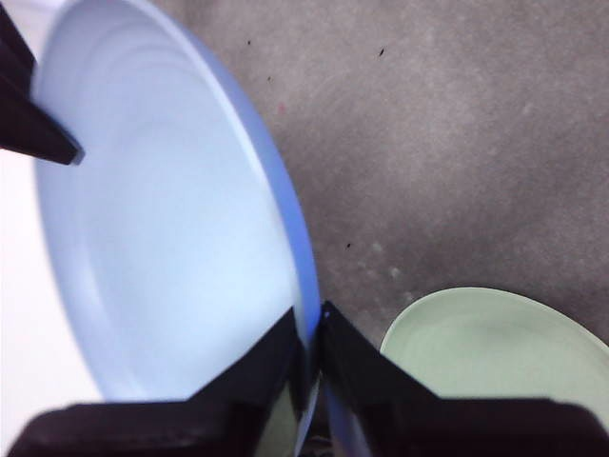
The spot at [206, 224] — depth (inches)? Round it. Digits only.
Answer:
6
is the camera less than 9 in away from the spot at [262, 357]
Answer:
yes
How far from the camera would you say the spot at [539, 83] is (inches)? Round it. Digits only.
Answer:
10
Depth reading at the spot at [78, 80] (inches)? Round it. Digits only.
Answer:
6
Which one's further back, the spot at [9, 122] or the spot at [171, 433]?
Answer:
spot at [9, 122]
